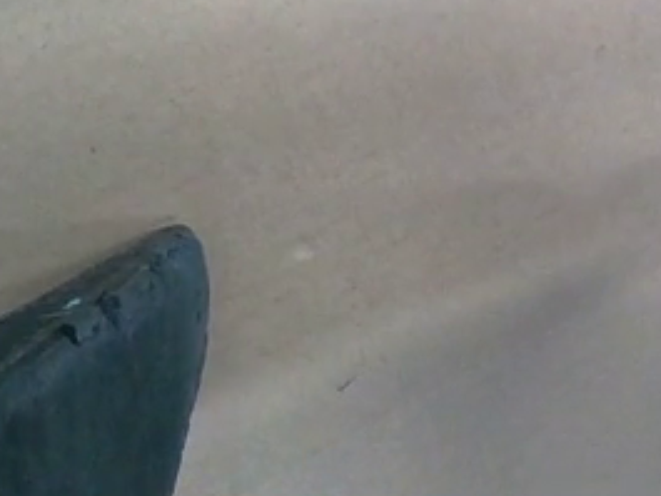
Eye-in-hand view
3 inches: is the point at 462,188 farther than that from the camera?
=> yep
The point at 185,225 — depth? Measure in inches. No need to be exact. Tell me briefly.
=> The camera is 6 inches from the point at 185,225.
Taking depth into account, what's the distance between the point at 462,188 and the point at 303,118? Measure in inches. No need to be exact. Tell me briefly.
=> My estimate is 1 inch.
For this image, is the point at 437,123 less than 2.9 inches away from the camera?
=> nope
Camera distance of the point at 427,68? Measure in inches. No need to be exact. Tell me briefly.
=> Around 6 inches.
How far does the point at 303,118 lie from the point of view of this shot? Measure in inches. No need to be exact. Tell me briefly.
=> Roughly 6 inches.
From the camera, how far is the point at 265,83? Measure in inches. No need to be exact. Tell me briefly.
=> Close to 6 inches.
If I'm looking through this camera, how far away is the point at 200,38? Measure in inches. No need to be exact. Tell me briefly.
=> Estimated at 6 inches.
